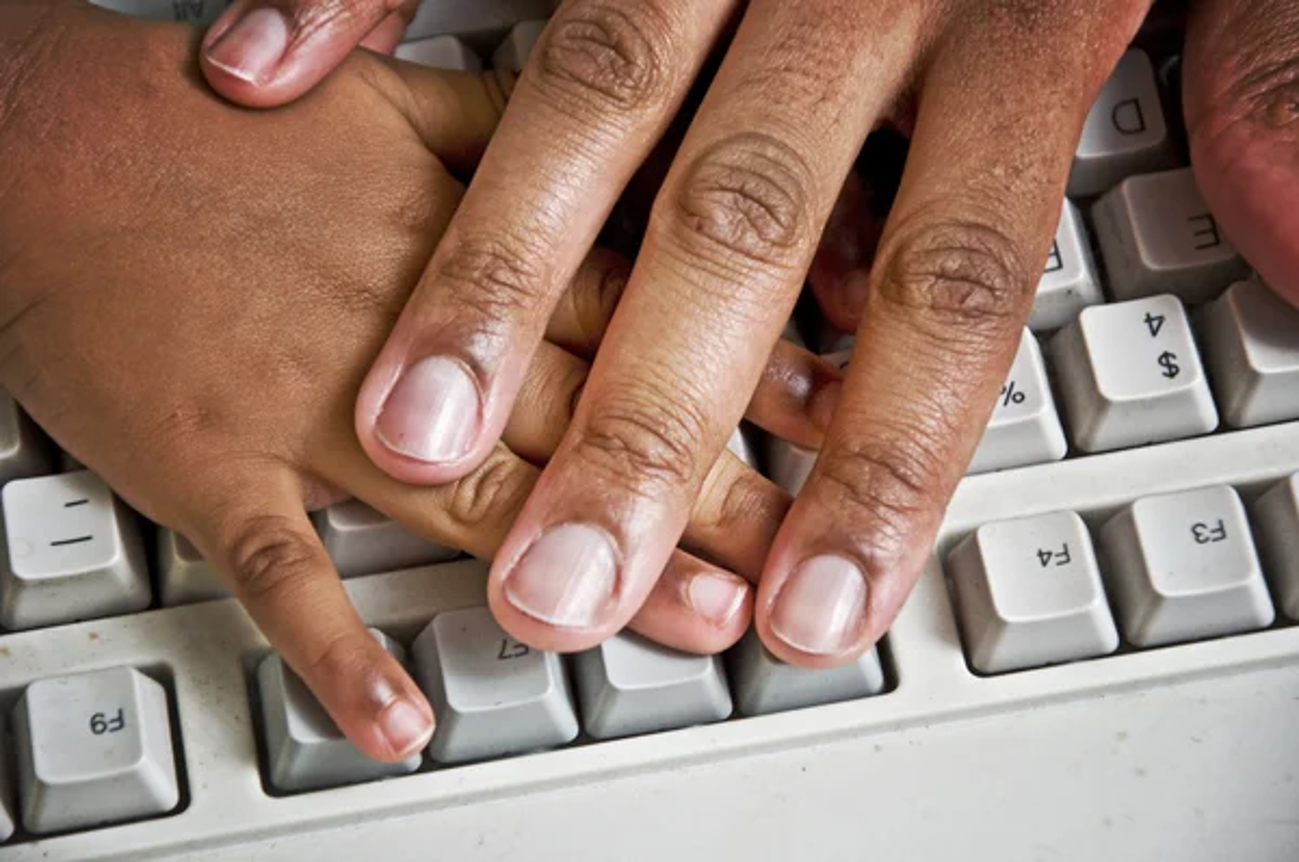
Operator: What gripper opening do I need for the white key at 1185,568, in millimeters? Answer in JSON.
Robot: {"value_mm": 20}
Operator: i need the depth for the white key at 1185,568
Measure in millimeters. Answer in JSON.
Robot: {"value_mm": 248}
